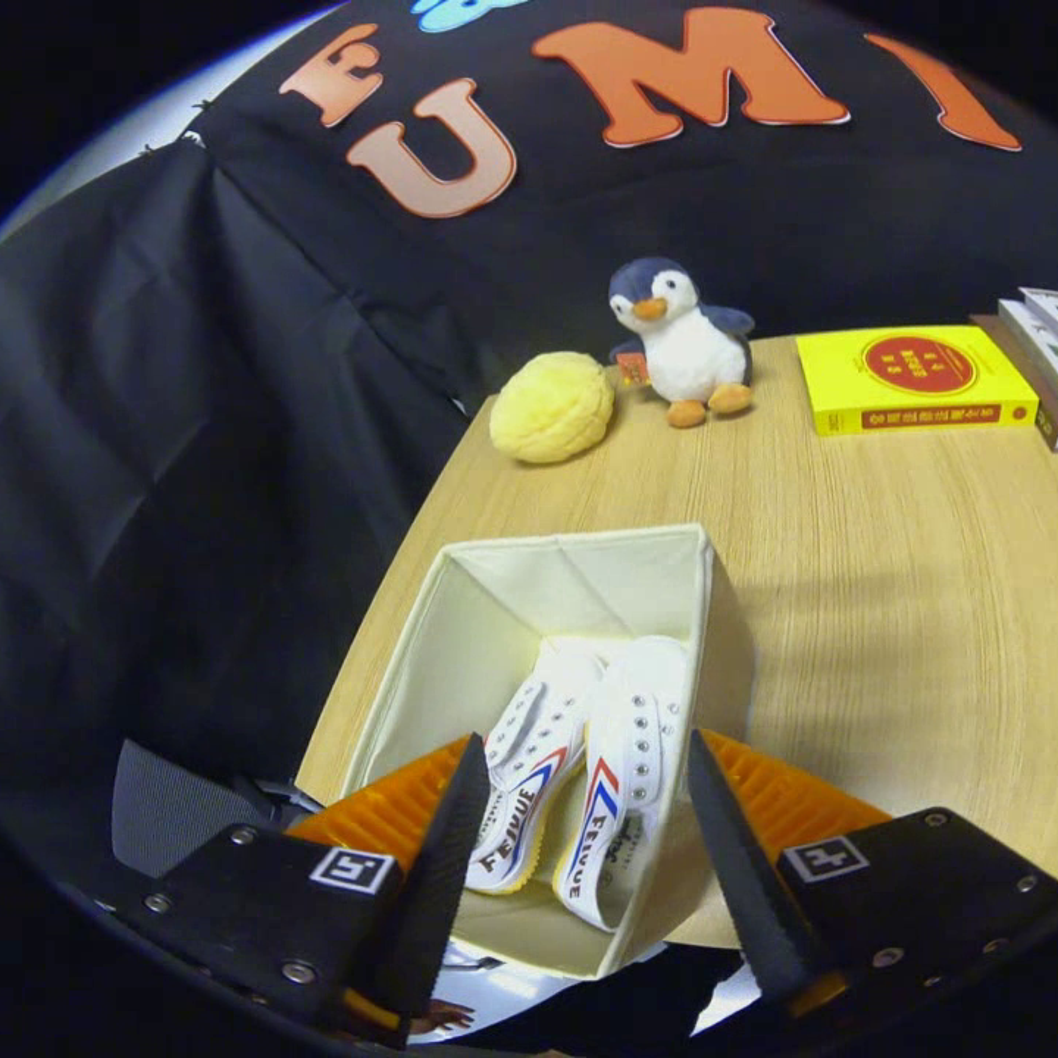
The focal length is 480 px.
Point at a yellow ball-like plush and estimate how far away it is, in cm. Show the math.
Position in the image: (551, 407)
Endpoints: (491, 408), (613, 408)
Span in the image = 613 - 491 = 122 px
Real span ≈ 15.2 cm
Depth = focal length * real span / span in the image = 480 * 15.2 / 122 = 59.8 cm
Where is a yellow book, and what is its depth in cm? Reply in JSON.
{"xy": [907, 379], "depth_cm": 40.3}
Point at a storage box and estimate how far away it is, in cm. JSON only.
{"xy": [445, 647], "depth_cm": 32.0}
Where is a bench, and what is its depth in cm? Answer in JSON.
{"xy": [945, 632], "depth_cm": 28.2}
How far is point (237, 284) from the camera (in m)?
0.663
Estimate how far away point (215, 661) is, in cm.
73.9
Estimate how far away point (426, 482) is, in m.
1.071
